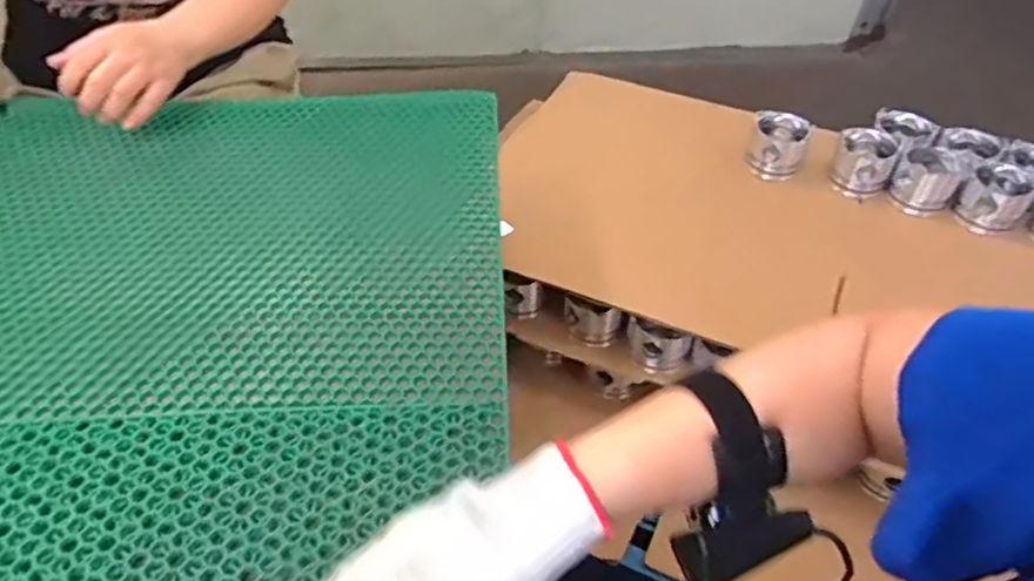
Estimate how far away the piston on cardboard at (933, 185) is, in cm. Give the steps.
Opposite edges: (946, 149), (906, 212)
Real span ~ 12.4 cm
Span in the image = sqrt((946 - 906)**2 + (212 - 149)**2) = 75 px
Focal length ~ 710 px
Depth = focal length * real span / span in the image = 710 * 12.4 / 75 = 117.4 cm
